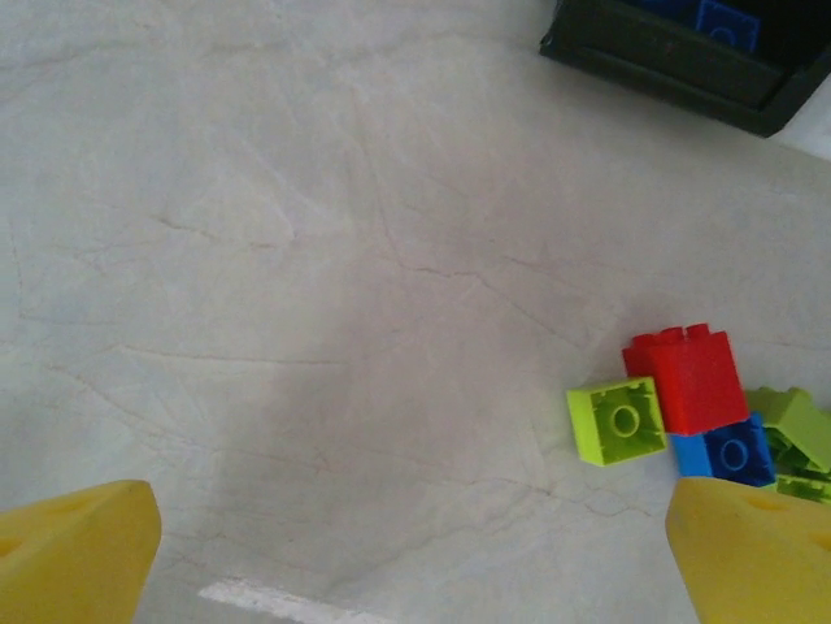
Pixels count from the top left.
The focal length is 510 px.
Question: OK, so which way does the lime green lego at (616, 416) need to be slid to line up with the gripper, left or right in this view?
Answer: left

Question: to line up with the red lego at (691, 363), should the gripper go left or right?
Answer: right

